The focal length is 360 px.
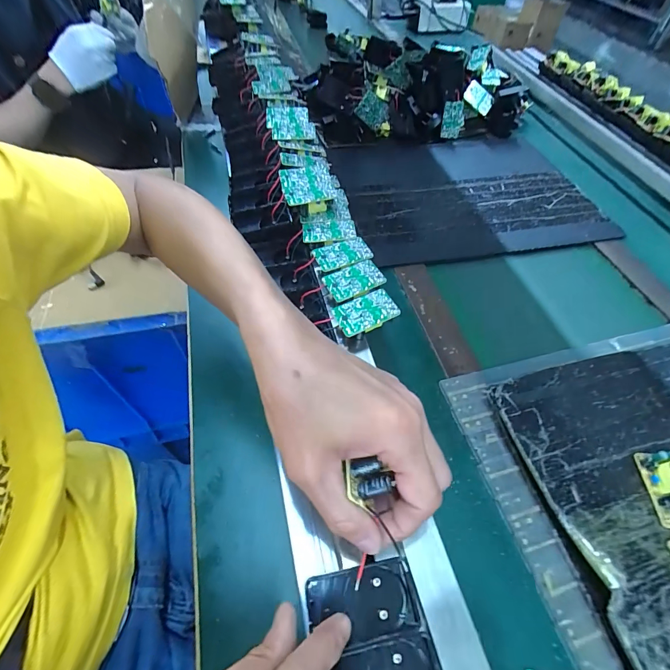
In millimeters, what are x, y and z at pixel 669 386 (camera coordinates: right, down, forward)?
(364, 57, 377)

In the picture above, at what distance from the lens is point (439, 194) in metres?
0.647

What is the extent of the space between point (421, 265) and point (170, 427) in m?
0.577

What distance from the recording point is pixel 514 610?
0.293 meters

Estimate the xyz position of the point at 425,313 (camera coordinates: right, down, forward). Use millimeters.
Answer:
(125, -28, 488)

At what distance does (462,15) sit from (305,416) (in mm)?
1517

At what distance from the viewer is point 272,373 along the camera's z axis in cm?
20.6

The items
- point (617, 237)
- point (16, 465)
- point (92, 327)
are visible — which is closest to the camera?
point (16, 465)

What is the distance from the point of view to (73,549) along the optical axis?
353mm

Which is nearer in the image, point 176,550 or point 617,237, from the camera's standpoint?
point 176,550

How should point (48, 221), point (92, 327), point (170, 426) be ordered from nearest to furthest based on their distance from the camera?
point (48, 221)
point (92, 327)
point (170, 426)

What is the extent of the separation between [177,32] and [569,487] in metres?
0.933

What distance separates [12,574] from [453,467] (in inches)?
15.58

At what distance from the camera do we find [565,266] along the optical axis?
565mm

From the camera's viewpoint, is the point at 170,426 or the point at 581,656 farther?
the point at 170,426

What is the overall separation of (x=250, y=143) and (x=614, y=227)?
62.1 cm

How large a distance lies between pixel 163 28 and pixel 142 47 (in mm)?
215

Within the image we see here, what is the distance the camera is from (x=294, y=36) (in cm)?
120.8

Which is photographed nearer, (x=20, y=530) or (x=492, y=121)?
(x=20, y=530)

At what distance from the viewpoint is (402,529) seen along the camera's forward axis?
201 mm

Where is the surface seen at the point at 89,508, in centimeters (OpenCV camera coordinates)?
(-26.2, 18.7, 38.7)

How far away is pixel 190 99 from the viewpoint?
80.1cm

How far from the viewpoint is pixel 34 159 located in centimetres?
26.4
